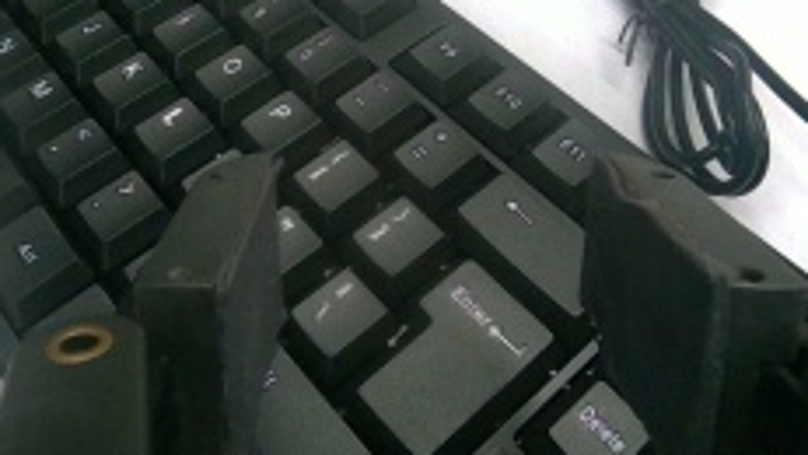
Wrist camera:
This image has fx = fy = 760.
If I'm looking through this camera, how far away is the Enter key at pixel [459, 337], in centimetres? 13.7 cm
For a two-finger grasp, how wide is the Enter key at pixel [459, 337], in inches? 0.6 in
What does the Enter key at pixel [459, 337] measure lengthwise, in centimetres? 3.2 cm
